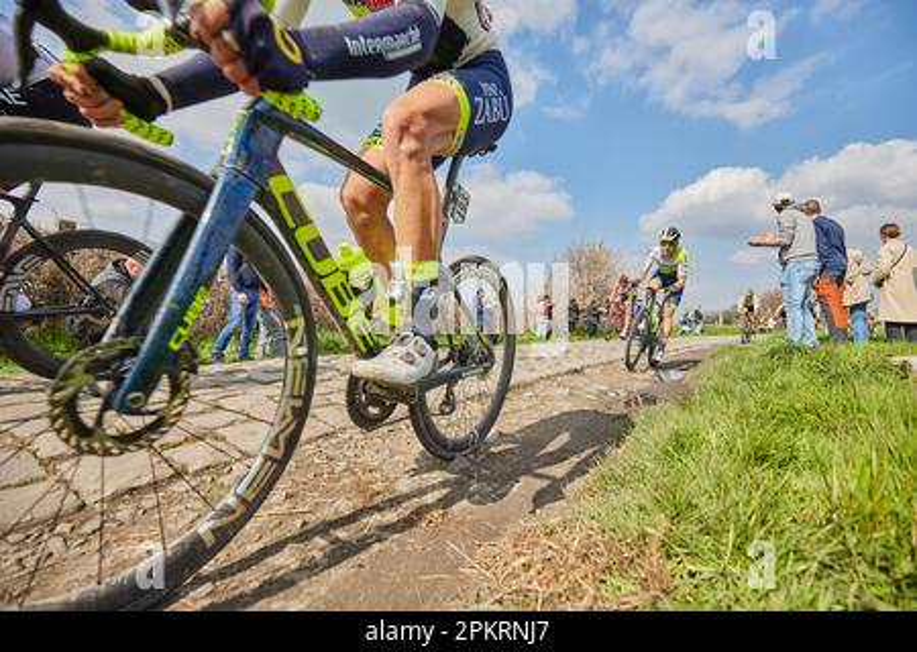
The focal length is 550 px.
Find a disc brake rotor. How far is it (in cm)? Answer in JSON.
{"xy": [98, 392], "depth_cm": 58.4}
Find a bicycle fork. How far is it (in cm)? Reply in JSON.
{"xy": [192, 263], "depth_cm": 61.9}
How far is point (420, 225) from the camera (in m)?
0.852
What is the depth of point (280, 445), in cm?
71.7
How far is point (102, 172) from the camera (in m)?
0.569
